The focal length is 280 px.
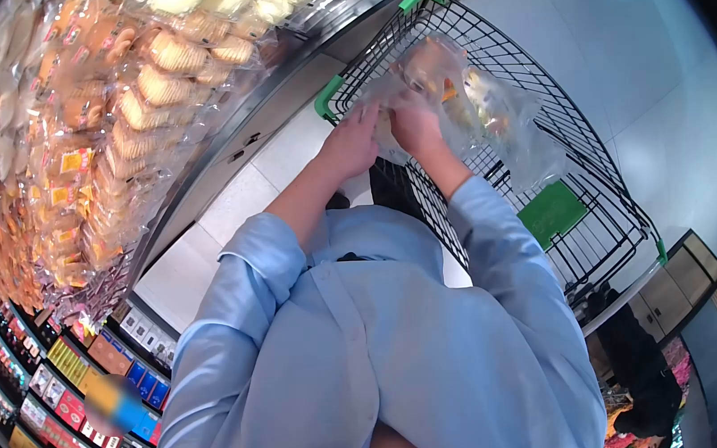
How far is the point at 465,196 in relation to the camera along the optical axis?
1.328 ft

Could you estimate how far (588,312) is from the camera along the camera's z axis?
151.5 centimetres

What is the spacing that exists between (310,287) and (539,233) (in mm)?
683

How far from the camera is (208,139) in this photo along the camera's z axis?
57.5 centimetres

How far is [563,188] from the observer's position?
64.6 cm

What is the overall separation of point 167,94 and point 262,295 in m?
0.269

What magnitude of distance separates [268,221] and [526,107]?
64.6 cm

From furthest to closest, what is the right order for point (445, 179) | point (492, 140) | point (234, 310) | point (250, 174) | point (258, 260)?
point (250, 174), point (492, 140), point (445, 179), point (258, 260), point (234, 310)

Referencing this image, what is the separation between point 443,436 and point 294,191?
333 mm

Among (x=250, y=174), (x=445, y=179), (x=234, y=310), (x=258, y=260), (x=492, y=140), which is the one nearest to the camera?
(x=234, y=310)

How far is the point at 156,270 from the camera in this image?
173.2 centimetres

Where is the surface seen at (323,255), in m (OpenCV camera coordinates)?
(-0.050, 0.045, 0.388)

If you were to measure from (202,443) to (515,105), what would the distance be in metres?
0.830

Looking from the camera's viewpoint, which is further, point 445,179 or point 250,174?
point 250,174

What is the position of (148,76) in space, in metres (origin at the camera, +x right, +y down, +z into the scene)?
(-0.247, -0.188, 0.222)

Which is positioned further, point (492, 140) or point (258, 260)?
point (492, 140)

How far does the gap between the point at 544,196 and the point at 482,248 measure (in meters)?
0.520

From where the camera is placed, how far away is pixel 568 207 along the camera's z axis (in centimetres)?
61.5

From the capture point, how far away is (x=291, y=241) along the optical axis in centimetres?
31.7

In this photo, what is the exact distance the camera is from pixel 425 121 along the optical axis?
0.461 meters

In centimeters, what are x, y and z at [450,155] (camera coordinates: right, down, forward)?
(15.7, -11.9, 44.2)

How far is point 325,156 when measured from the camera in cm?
41.0
